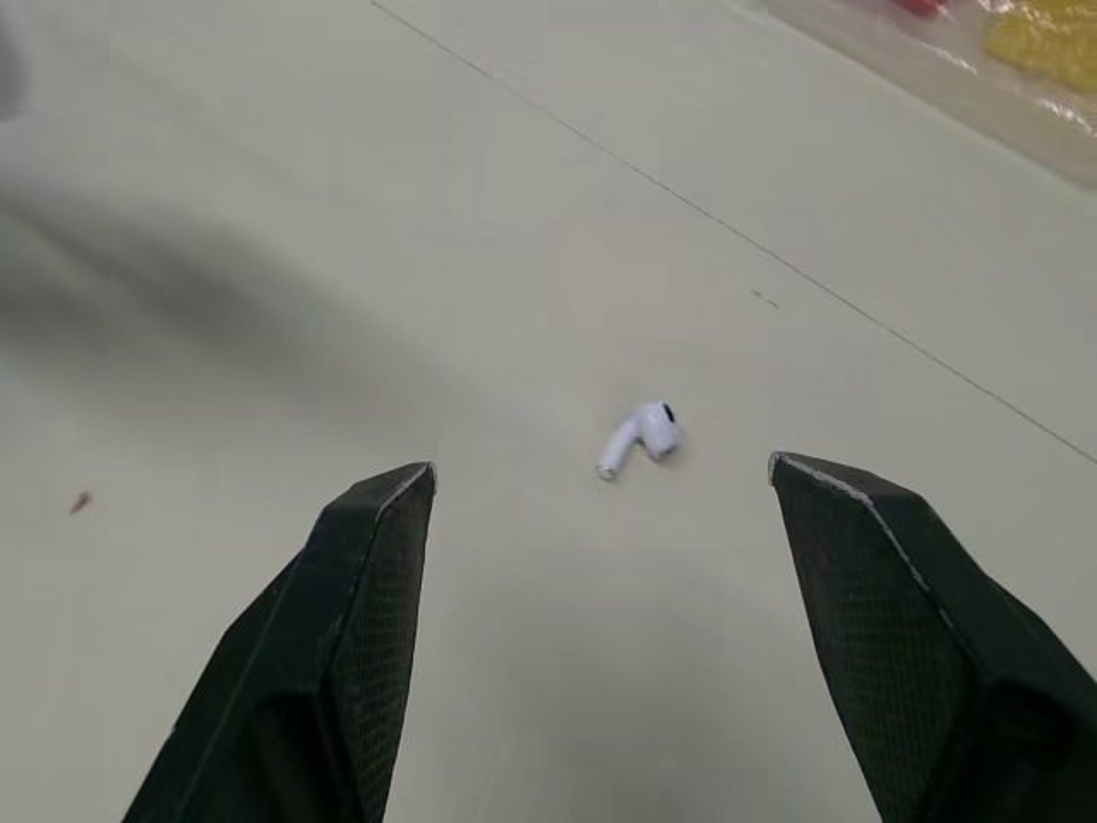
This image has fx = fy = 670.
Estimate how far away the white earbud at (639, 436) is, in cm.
21.4
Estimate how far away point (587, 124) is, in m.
0.289
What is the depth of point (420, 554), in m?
0.093
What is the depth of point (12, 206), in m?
0.223
